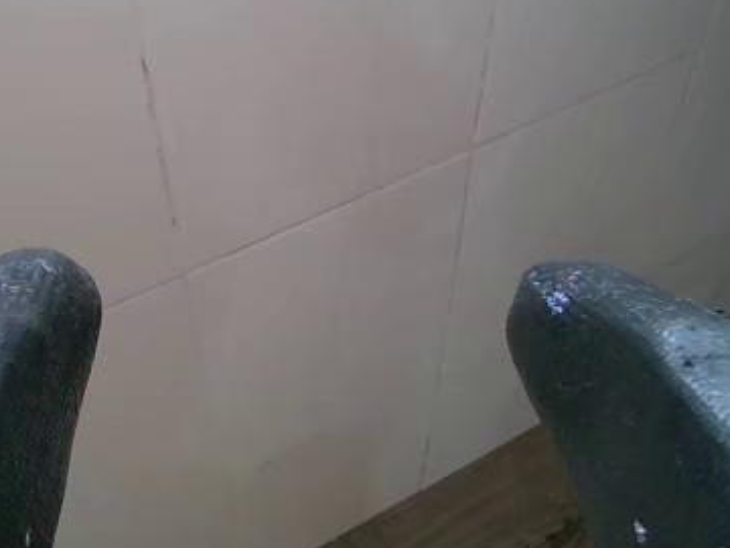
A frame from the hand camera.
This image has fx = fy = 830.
| depth of pixel column 505, row 212 | 610 mm |
| far object pixel column 728, row 5 vs pixel column 615, row 475 | pixel column 728, row 5 |
| pixel column 3, row 378 distance from viewpoint | 70 mm |
| viewer distance to pixel column 645, row 516 | 80 mm |
